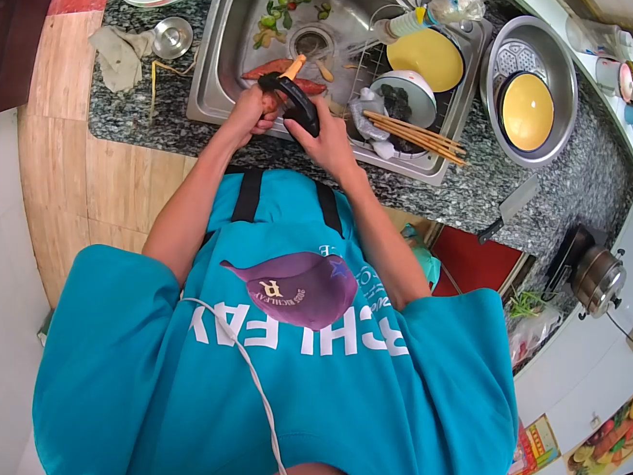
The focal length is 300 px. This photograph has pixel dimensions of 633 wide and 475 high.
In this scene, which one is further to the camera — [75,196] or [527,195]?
[75,196]

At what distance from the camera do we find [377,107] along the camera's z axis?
55.7 centimetres

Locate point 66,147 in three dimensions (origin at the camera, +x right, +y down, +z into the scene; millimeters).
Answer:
(-1263, -457, 1056)

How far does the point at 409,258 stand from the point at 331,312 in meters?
0.189

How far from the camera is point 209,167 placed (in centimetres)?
40.5

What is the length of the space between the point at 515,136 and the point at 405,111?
9.97 inches

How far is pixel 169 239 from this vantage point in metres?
0.349

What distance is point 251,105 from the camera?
1.370 feet

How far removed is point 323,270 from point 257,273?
6.9cm

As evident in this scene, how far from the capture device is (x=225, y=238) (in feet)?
1.103

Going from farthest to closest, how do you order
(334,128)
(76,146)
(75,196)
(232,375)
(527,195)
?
(75,196), (76,146), (527,195), (334,128), (232,375)

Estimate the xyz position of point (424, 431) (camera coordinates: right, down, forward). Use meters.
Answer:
(0.091, 0.152, 0.188)

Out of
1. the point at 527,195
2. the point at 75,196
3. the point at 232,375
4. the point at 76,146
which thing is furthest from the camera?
the point at 75,196

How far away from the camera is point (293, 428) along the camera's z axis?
16.5 centimetres

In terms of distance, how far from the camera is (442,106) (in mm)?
566

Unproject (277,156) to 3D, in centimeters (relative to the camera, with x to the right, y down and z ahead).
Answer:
(-7.7, -16.2, 57.6)

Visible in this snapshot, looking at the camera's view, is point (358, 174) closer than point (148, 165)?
Yes

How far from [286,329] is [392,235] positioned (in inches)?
9.42

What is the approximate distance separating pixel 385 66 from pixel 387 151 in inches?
7.70

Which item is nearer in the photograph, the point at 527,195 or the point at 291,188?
the point at 291,188

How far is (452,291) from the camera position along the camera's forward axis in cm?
124.8

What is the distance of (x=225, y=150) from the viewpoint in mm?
419

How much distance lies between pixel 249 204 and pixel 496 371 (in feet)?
1.295
